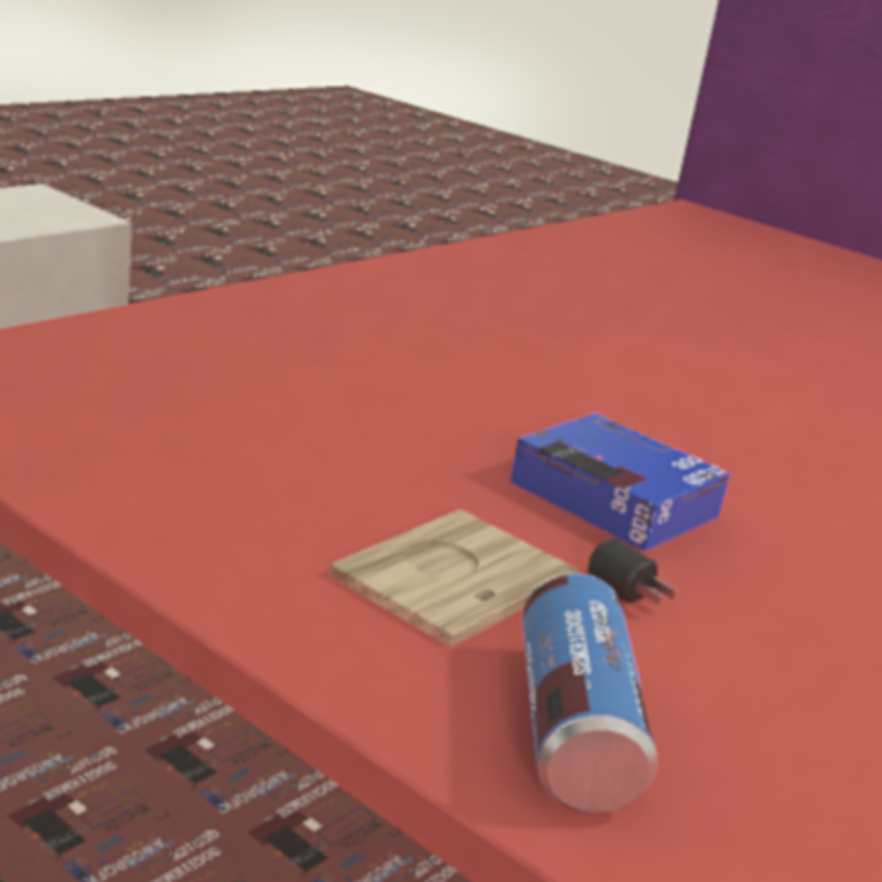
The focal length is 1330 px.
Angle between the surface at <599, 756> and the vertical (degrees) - 0 deg
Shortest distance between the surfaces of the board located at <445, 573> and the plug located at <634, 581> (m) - 0.005 metres
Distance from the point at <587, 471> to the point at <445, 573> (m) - 0.140 metres
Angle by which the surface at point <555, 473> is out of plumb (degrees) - 0 deg
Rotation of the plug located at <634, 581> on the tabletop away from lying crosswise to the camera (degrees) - 48 deg
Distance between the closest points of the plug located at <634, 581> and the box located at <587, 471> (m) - 0.040 metres
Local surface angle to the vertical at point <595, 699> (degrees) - 80 deg
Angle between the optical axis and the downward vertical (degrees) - 66 deg
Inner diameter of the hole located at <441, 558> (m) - 0.044 metres
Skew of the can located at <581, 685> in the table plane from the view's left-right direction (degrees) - 90 deg
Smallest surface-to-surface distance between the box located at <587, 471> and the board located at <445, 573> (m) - 0.068 metres
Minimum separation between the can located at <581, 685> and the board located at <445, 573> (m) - 0.028 metres
